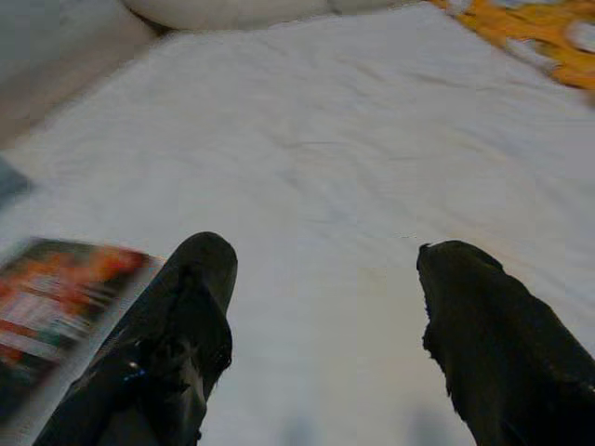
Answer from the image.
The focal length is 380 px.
- Which sits closer to the camera, point (271, 248) or point (68, 40), in this frame?
- Point (271, 248)
- Depth estimate for point (294, 359), please. (in cm)
- 21.9 cm
- Which lies at the greater depth: point (519, 218) or point (278, 126)?
- Point (278, 126)
